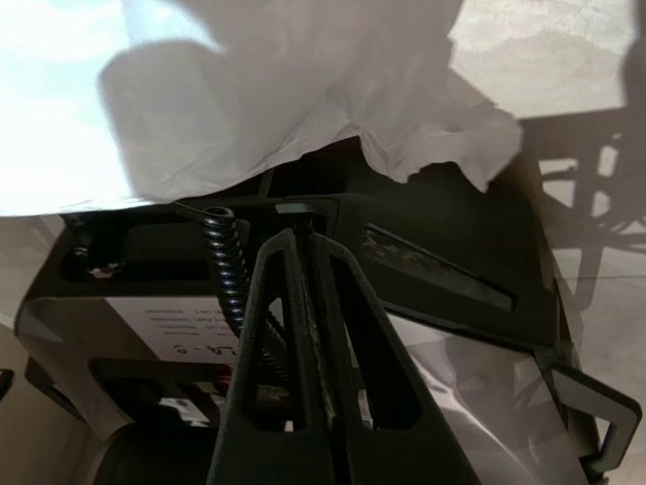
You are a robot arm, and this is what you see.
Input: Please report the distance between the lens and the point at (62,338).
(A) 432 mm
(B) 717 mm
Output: A
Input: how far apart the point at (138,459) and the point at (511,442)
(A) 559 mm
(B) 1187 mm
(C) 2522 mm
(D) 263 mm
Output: D
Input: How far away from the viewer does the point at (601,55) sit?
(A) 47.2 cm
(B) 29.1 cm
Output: A
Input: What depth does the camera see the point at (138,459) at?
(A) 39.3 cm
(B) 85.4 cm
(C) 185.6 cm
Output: A
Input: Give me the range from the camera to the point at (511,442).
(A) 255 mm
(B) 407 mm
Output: B
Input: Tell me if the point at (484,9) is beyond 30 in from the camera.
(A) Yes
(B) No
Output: B
